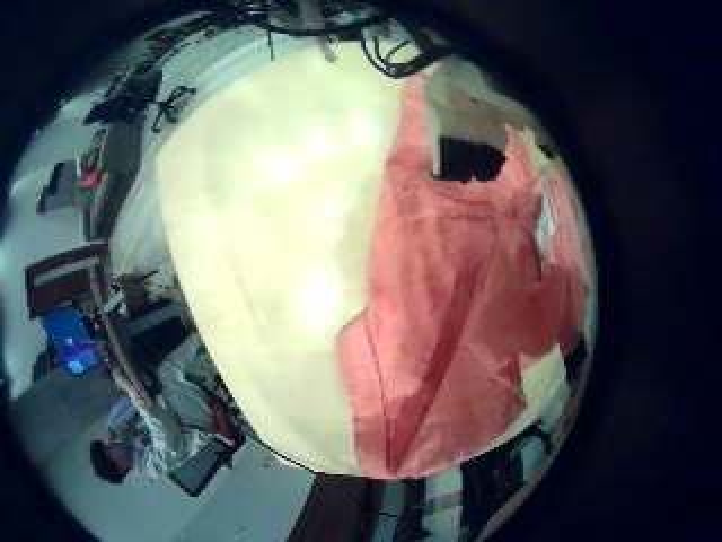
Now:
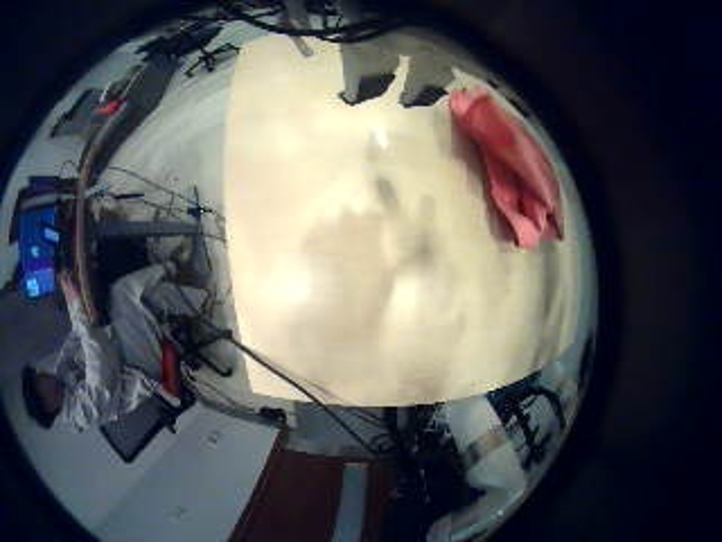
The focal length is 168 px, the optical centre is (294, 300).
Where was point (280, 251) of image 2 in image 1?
[271, 417]
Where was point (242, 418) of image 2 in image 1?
hidden
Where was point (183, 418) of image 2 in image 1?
[237, 455]
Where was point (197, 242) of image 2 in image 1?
hidden
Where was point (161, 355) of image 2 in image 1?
[211, 412]
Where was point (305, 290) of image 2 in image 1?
[292, 434]
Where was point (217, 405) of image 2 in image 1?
hidden
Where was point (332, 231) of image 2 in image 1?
[298, 415]
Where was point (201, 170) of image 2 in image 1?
hidden
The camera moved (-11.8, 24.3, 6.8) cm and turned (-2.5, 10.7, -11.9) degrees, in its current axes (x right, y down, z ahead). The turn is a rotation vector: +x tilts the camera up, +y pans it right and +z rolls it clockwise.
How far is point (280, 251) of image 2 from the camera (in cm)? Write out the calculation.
Match in image 1: (271, 417)
Lens distortion: too large to triangulate
Estimated depth ~ 19.4 cm
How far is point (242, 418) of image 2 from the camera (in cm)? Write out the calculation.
Match in image 1: hidden, so can't triangulate
Estimated depth ~ 138.1 cm
